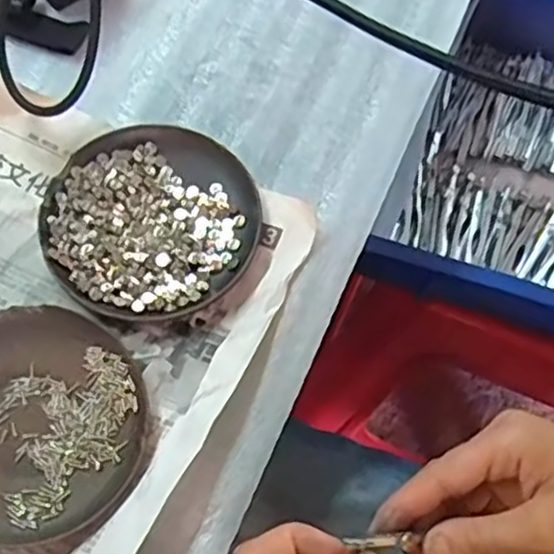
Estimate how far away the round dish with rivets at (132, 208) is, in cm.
38.9
